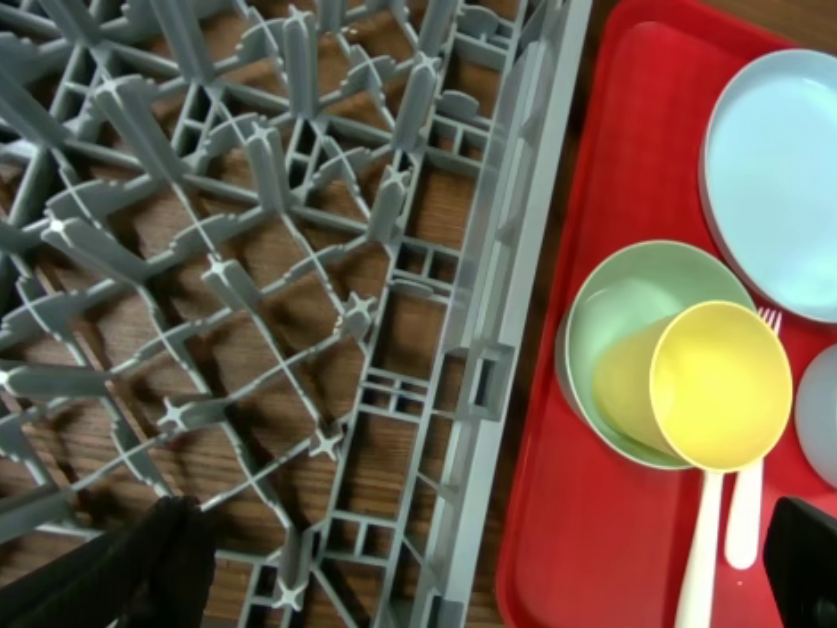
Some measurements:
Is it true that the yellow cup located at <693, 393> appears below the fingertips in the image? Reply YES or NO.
NO
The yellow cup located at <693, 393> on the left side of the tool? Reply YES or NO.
NO
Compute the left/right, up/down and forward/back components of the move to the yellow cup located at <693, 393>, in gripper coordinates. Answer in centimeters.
11.3 right, 10.3 down, 20.0 forward
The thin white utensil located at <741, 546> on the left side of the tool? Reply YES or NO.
NO
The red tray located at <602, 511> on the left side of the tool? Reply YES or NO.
NO
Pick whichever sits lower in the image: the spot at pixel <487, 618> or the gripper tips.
the spot at pixel <487, 618>
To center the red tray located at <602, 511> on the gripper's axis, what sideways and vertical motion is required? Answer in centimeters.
6.5 right, 17.1 down
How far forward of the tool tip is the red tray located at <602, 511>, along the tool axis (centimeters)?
18.0
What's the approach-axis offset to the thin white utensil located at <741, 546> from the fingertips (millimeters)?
180
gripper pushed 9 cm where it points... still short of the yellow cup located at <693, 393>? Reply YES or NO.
YES
